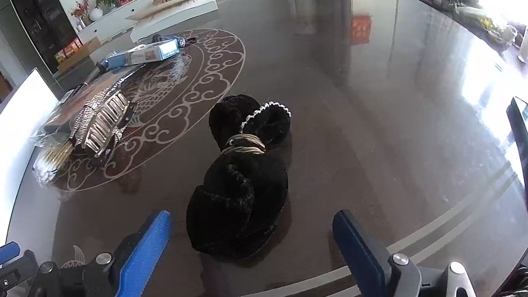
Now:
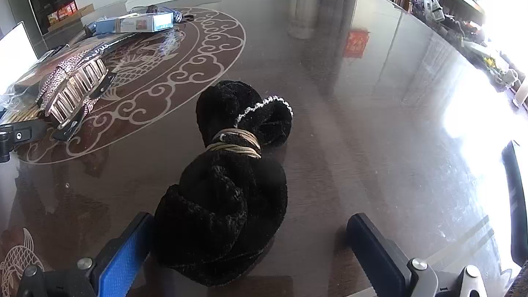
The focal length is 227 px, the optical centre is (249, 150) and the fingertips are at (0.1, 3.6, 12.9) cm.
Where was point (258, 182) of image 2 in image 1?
[263, 172]
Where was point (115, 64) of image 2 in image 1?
[134, 94]
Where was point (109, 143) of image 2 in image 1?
[141, 163]
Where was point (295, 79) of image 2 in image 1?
[309, 74]
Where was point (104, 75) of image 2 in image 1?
[127, 106]
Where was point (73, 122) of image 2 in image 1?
[106, 150]
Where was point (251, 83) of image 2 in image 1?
[253, 92]
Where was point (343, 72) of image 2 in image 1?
[354, 60]
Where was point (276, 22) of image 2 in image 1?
[278, 24]
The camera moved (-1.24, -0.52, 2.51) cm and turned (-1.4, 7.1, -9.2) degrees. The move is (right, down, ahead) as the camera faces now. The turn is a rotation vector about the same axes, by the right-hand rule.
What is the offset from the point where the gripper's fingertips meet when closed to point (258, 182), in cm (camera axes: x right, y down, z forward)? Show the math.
Same point in image 1: (263, 172)
Lens distortion: small
Corrected for the turn = (263, 172) rotated by (1.4, -7.1, 9.2) degrees = (232, 166)
Shift in x = 232 - 258 = -26 px
Pixels from centre = 232 - 249 = -17 px
Depth = (focal length * move right - pixels from centre * move ahead) / shift = (227 * (-1.24) - (-17) * 2.51) / (-26) = (-281.48 - (-42.67)) / (-26) = -238.81 / (-26) = 9.2 cm
Right of the camera = (x - centre x) * depth / focal length = (258 - 249) * 9.2 / 227 = 0.4 cm
Down from the camera = (y - centre y) * depth / focal length = (182 - 150) * 9.2 / 227 = 1.3 cm
From the fingertips = (right, down, depth) - fingertips = (0.4, 1.3, 9.2) - (0.1, 3.6, 12.9) = (0.3, -2.3, -3.7) cm
Between the fingers? no
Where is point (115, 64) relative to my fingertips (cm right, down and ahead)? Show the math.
Same point in image 1: (134, 94)
Lens distortion: too large to triangulate
Depth by eye ≈ 21.1 cm
Right of the camera ≈ -15.3 cm
Down from the camera ≈ -9.8 cm
From the fingertips = (right, down, depth) - fingertips = (-15.3, -9.8, 21.1) - (0.1, 3.6, 12.9) = (-15.4, -13.4, 8.2) cm
Between the fingers? no
